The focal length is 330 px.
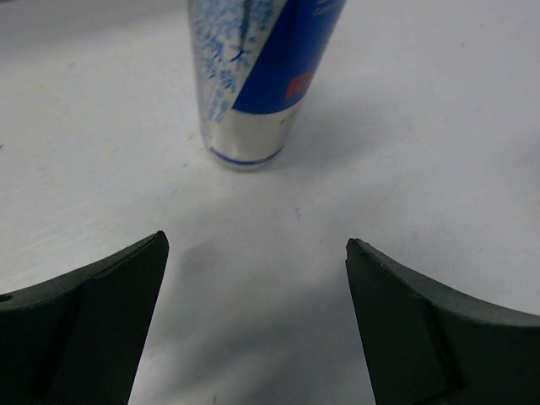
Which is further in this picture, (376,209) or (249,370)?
(376,209)

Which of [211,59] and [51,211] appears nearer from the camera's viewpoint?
[211,59]

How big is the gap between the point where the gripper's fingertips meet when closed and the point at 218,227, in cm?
4.4

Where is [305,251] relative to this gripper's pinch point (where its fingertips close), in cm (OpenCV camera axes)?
(2.7, 0.9, 4.1)

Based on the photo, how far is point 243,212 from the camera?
191 millimetres

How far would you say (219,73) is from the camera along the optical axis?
0.12 meters

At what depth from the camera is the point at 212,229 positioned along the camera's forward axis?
186mm

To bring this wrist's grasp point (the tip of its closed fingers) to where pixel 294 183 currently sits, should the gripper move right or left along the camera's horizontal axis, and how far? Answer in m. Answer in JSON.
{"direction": "right", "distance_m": 0.021}

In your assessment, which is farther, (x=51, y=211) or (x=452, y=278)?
(x=452, y=278)

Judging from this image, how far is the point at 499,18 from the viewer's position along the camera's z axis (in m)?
0.27

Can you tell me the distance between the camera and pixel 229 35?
0.10 m

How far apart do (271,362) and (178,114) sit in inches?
5.97

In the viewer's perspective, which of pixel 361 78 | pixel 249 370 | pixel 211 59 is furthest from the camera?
pixel 361 78

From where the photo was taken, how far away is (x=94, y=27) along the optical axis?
21.0 cm

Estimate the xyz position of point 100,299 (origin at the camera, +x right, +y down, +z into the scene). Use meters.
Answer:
(-0.048, 0.027, 0.093)

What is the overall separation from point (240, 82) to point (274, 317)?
0.12 m

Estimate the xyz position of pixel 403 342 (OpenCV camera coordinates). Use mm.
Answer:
(36, 37, 87)

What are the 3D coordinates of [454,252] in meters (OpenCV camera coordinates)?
(0.115, 0.030, 0.204)

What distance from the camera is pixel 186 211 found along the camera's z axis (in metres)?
0.19

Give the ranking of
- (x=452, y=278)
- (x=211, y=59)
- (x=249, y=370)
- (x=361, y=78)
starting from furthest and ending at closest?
(x=361, y=78), (x=452, y=278), (x=249, y=370), (x=211, y=59)

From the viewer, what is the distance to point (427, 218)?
0.680 feet

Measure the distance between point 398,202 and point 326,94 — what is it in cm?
8.6

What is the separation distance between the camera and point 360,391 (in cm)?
17.3

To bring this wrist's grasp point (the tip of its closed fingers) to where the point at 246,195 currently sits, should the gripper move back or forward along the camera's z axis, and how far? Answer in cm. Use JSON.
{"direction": "forward", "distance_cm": 4.5}

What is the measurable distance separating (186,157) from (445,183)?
0.17m

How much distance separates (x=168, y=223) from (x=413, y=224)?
14.7 centimetres

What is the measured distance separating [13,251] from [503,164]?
0.30 m
